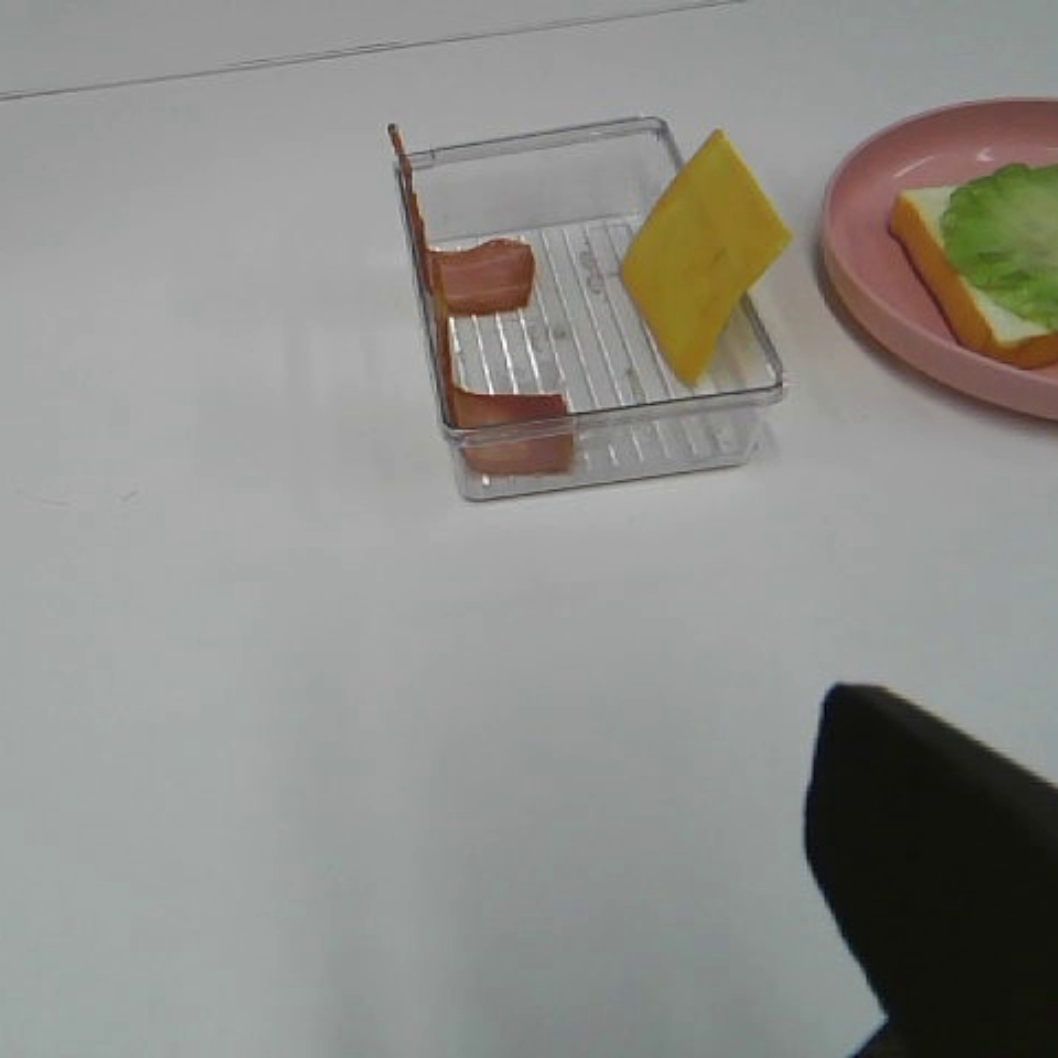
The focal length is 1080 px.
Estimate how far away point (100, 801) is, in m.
0.385
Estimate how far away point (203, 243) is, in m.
0.586
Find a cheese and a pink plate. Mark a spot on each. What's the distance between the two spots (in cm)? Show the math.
Cheese: pixel (713, 232), depth ≈ 46.6 cm
Pink plate: pixel (953, 144), depth ≈ 55.0 cm
Gap across the image ≈ 15.8 cm
Depth gap = 55.0 − 46.6 = 8.4 cm
Distance = √(gap across the image² + depth gap²) = √(15.8² + 8.4²) = 17.9 cm
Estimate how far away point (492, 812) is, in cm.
36.8
